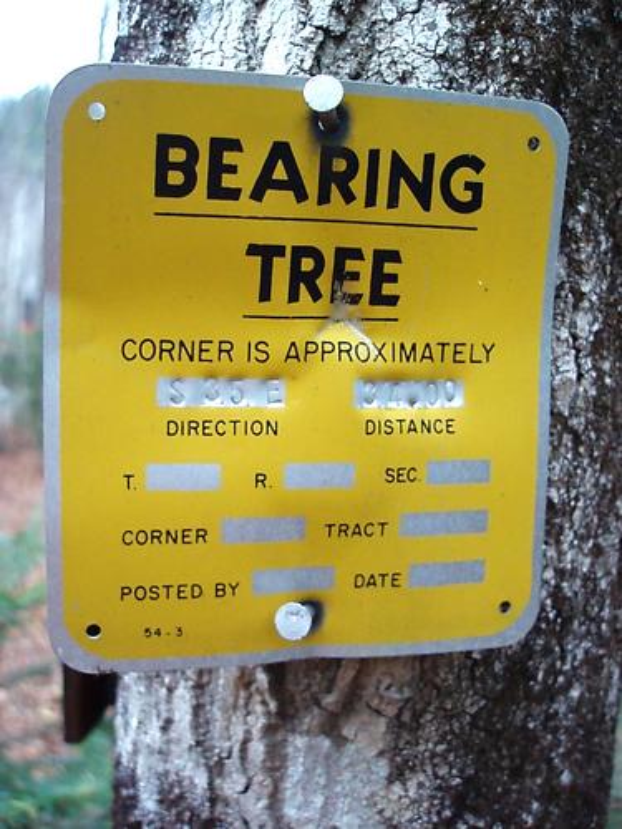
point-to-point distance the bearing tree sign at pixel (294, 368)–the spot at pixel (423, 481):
4 cm
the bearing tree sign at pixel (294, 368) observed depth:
27 cm
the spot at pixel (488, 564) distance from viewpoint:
29 cm
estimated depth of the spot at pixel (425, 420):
28 cm
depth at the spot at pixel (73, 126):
26 cm
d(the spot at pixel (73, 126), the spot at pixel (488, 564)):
12 cm
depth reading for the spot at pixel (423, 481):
28 cm
